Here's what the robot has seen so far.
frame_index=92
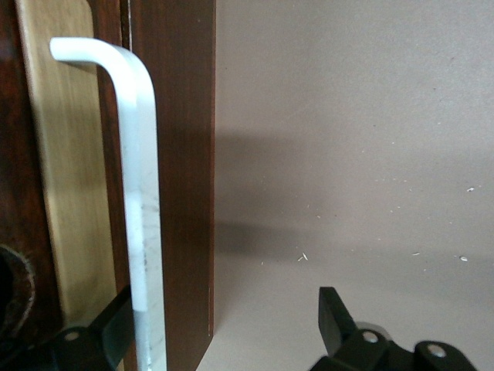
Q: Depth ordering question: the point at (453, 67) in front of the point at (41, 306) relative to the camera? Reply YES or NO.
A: NO
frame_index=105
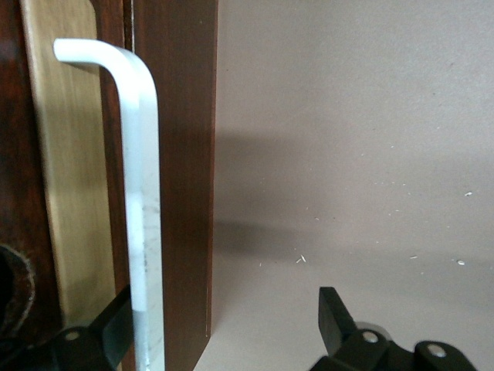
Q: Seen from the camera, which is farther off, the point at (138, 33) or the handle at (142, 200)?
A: point at (138, 33)
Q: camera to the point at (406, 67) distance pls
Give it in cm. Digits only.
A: 21.1
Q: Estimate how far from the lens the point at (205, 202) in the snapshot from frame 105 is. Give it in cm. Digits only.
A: 26.0
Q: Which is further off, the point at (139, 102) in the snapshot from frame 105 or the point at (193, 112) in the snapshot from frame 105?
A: point at (193, 112) in the snapshot from frame 105
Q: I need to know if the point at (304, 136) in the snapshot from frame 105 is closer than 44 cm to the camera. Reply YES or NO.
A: YES
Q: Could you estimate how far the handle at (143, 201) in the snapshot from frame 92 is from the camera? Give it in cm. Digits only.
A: 10.7
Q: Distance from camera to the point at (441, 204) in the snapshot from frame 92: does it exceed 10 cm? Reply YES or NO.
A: YES
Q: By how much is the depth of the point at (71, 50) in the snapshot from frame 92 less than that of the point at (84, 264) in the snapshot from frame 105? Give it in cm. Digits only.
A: 3.0
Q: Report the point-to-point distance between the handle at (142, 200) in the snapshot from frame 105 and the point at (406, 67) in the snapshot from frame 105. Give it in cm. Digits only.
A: 20.4
